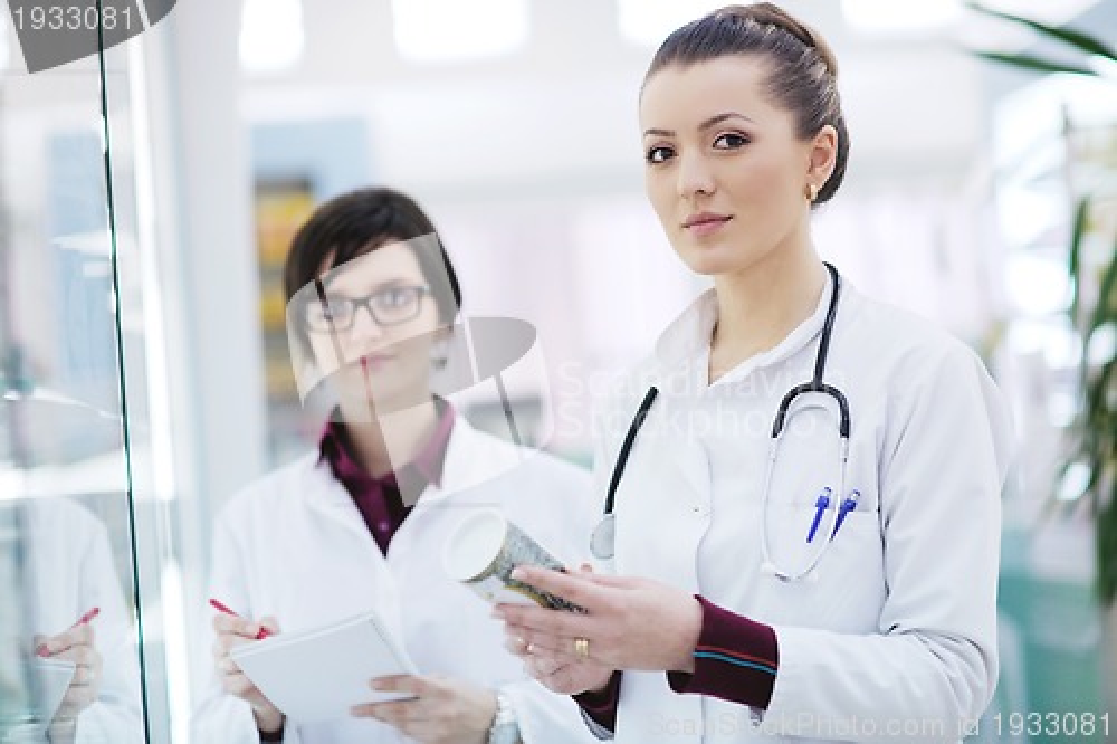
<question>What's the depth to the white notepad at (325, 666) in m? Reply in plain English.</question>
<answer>In this image, the depth of the white notepad at (325, 666) is roughly 1.84 meters.</answer>
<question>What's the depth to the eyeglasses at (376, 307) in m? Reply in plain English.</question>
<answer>In this image, the depth of the eyeglasses at (376, 307) is roughly 2.07 meters.</answer>
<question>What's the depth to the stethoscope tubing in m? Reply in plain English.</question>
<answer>In this image, the depth of the stethoscope tubing is roughly 1.73 meters.</answer>
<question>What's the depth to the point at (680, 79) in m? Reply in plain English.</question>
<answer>In this image, the depth of the point at (680, 79) is roughly 1.74 meters.</answer>
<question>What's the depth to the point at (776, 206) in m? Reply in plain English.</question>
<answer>In this image, the depth of the point at (776, 206) is roughly 1.75 meters.</answer>
